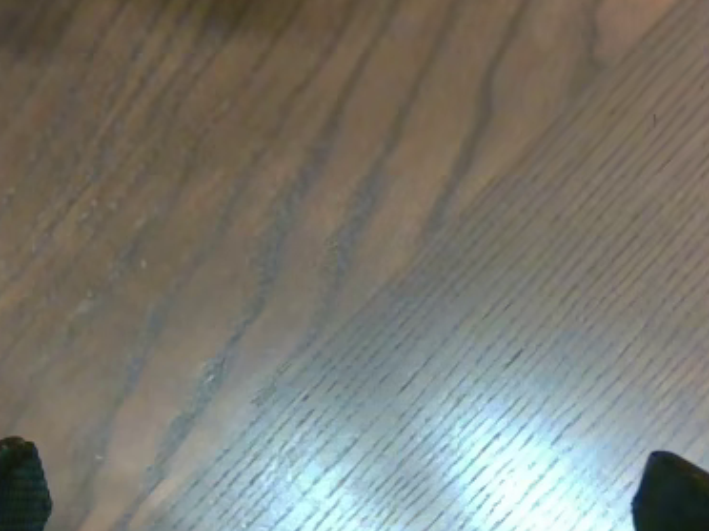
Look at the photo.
Q: How far from the camera would you say the spot at pixel (692,23) is in millimetres?
A: 200 millimetres
Q: Estimate the distance from the camera to the spot at pixel (435,497). (Unit: millimetres)
A: 224 millimetres
Q: Please tell me the depth of the spot at pixel (629,160) as seen from the camera. (Unit: millimetres)
A: 207 millimetres
Q: How far is the spot at pixel (673,297) from me, looking through this camera in millimetres?
A: 219 millimetres
Q: I'd like the distance from the camera to the spot at pixel (595,265). (Unit: millimetres)
A: 213 millimetres
Q: Based on this photo, what's the distance between the spot at pixel (595,265) and the spot at pixel (532,240) in millimetres?
A: 24 millimetres
Q: Guess how far the spot at pixel (532,240) is from the lens. (Unit: millimetres)
A: 209 millimetres
Q: What depth would a depth sensor at the camera report for the spot at pixel (446,417) in millimetres?
A: 218 millimetres
